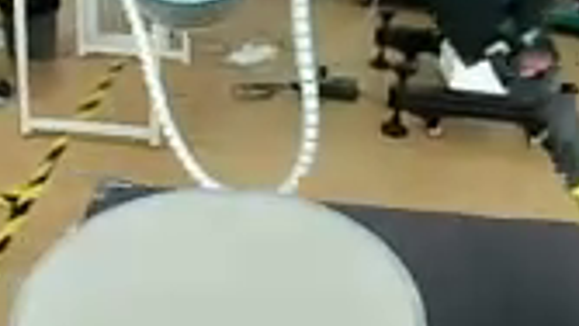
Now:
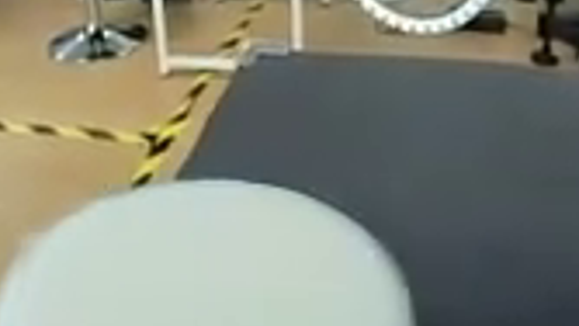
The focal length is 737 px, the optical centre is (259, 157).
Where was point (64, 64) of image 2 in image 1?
out of view
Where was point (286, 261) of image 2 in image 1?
moved
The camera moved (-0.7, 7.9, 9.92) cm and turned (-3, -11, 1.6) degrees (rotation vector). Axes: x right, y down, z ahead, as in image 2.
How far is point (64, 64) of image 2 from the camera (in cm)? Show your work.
In image 1: out of view, so can't triangulate
Depth ≈ 236.6 cm
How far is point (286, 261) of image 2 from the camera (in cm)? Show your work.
In image 1: it moved, so can't triangulate
Depth ≈ 7.9 cm
